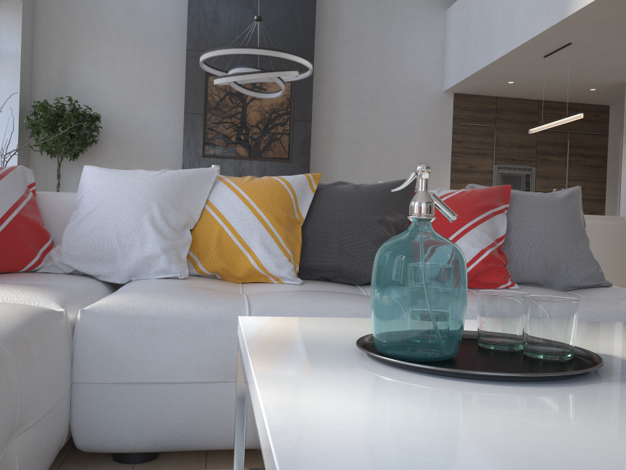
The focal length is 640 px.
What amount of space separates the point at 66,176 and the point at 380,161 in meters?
3.82

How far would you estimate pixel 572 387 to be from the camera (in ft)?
2.35

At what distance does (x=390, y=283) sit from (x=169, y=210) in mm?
1513

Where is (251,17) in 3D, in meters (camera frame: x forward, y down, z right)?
(7.61, -2.56, -0.72)

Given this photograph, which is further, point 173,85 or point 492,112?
point 492,112

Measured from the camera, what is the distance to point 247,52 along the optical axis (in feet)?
17.3

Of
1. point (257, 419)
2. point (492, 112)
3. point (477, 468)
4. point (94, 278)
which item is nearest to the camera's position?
point (477, 468)

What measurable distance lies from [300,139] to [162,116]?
66.1 inches

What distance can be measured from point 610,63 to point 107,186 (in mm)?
6065

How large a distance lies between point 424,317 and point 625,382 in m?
0.25

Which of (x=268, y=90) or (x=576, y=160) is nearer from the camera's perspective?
(x=268, y=90)

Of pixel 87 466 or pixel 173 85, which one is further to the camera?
pixel 173 85

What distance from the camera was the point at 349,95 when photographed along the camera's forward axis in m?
8.12

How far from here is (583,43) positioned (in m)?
6.01

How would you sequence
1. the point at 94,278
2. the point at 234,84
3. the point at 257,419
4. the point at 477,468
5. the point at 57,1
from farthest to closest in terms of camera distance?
the point at 57,1, the point at 234,84, the point at 94,278, the point at 257,419, the point at 477,468

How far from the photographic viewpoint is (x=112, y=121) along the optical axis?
770 centimetres

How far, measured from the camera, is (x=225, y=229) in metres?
2.21

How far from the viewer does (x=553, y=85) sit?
769 cm

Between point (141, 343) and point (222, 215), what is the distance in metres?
0.77

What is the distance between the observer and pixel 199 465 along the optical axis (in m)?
1.65

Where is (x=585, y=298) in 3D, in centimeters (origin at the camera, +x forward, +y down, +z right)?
(197, 20, 85)

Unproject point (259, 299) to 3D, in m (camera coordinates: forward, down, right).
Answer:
(1.74, 0.18, -0.14)

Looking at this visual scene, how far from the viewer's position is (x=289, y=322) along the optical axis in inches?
45.4
